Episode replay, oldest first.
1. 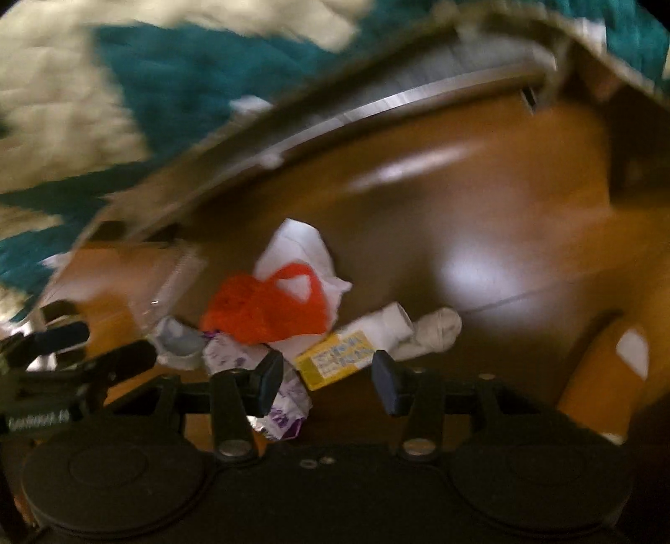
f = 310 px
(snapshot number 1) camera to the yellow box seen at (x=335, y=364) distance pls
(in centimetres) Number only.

34.4

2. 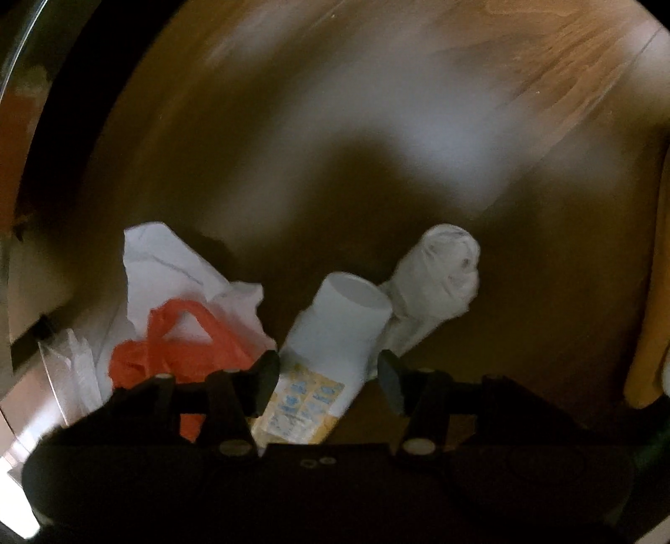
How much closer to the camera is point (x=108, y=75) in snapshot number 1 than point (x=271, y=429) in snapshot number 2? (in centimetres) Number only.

10.1

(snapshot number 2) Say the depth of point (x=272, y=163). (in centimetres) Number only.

16.5

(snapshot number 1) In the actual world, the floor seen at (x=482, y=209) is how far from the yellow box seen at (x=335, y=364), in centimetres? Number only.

24.3

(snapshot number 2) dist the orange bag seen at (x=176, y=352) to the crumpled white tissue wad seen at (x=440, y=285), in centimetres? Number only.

19.0

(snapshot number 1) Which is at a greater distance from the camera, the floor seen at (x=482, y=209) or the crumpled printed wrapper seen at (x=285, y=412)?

crumpled printed wrapper

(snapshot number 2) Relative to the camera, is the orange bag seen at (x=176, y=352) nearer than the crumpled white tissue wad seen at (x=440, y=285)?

no

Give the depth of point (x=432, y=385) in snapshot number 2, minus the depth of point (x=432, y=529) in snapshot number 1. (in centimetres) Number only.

5.0

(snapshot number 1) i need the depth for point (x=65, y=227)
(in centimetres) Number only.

21.7

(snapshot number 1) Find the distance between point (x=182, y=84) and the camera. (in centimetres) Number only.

12.0

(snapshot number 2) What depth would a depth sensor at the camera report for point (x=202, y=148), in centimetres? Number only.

16.4

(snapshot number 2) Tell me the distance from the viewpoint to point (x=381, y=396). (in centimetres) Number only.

22.2

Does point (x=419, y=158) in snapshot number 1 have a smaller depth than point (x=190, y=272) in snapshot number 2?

no

